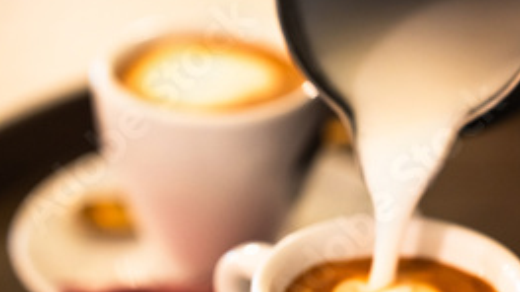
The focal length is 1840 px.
1. From where this photo was taken, how far away is the white demitasse cup with foam at (201, 139)? Reply in plain English.
The white demitasse cup with foam at (201, 139) has a depth from the camera of 57.8 centimetres.
2. Report the depth value at the white saucer at (134, 261). Reply in plain English.
The z-distance from the camera to the white saucer at (134, 261) is 61.9 centimetres.
3. So is the spot at (134, 62) further from the camera than 31 centimetres, would you say? Return a boolean.
True
4. So how far away from us is the spot at (318, 277) in this picture? Reply in plain English.
The spot at (318, 277) is at a depth of 50.8 centimetres.
